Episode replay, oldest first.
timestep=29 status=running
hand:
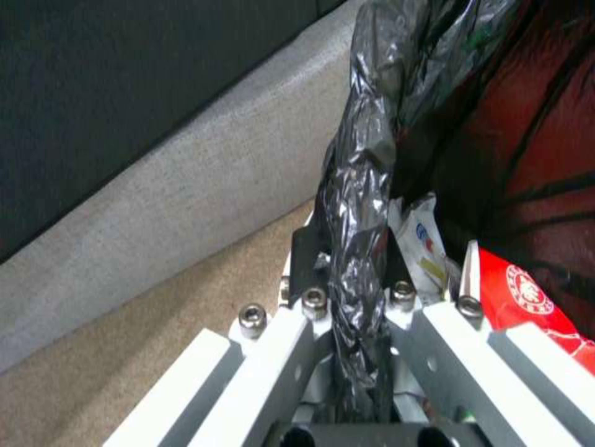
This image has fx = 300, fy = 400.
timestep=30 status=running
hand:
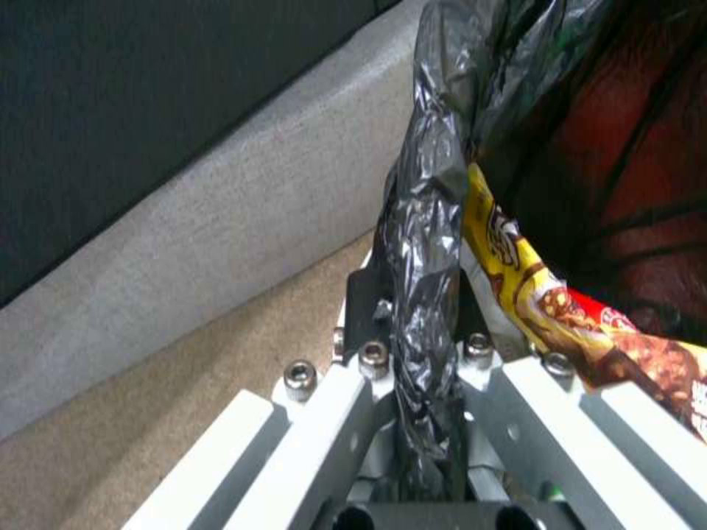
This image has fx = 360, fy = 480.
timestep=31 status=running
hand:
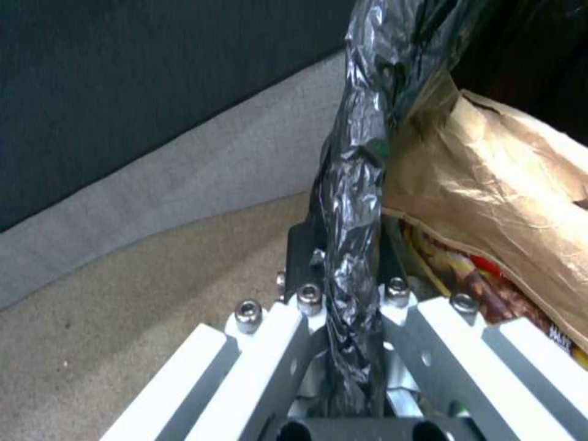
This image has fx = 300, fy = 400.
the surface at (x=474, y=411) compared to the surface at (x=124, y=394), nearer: The surface at (x=474, y=411).
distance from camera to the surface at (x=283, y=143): 34.1 centimetres.
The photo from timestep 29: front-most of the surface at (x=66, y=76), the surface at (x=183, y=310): The surface at (x=66, y=76).
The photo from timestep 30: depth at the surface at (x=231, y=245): 32.9 centimetres.
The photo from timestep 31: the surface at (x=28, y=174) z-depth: 22.2 centimetres.
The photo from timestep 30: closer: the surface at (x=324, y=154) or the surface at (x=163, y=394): The surface at (x=324, y=154).
